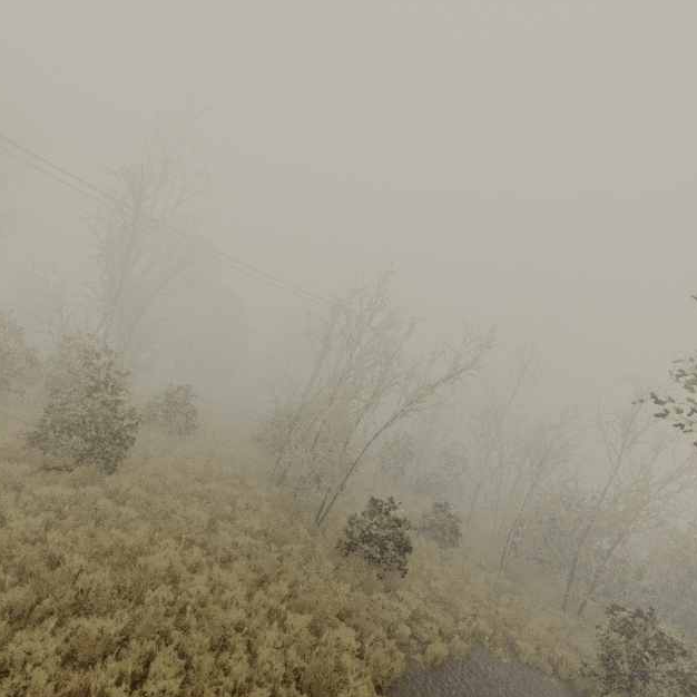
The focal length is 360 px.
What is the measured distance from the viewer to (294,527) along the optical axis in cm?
1313

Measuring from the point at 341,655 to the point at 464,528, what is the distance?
1825 centimetres

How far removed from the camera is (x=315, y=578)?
995cm

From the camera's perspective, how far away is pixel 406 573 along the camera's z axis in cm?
1294

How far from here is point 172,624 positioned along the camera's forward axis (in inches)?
280

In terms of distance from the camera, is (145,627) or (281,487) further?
(281,487)

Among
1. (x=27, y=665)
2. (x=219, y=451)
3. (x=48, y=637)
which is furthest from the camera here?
(x=219, y=451)

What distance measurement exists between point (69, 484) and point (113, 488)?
1.12 meters

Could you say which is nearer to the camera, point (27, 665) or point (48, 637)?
point (27, 665)

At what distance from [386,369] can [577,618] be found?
1303 centimetres

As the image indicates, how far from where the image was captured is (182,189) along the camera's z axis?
22.0m

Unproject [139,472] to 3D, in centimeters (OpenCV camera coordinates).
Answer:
(-747, 447, 1266)

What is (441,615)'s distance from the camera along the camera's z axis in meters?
11.4

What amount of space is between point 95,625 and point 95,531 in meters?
3.39

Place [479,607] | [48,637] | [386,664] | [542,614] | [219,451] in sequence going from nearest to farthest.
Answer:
[48,637] → [386,664] → [479,607] → [542,614] → [219,451]

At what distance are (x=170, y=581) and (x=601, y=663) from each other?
12.7 meters

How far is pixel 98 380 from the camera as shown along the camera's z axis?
13.2 meters

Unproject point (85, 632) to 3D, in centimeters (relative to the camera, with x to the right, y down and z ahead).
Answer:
(-434, 470, 580)

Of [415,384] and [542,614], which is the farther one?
[415,384]

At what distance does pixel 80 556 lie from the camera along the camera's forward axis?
281 inches

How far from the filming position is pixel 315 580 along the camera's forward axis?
964 cm
